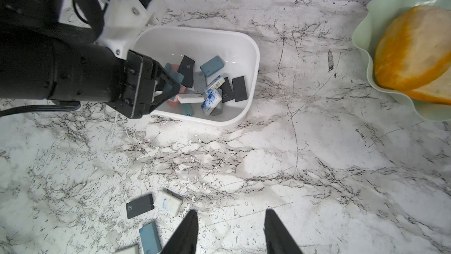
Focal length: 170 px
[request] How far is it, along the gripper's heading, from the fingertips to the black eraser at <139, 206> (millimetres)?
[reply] 142 millimetres
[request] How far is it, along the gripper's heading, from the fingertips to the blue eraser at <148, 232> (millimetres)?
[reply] 113 millimetres
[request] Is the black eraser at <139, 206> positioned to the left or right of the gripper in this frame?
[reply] left
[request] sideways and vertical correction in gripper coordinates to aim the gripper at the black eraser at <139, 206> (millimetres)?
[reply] left 165 millimetres; down 161 millimetres
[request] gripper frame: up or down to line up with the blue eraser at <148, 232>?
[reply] down
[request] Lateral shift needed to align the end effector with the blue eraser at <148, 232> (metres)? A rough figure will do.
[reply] left 0.14 metres
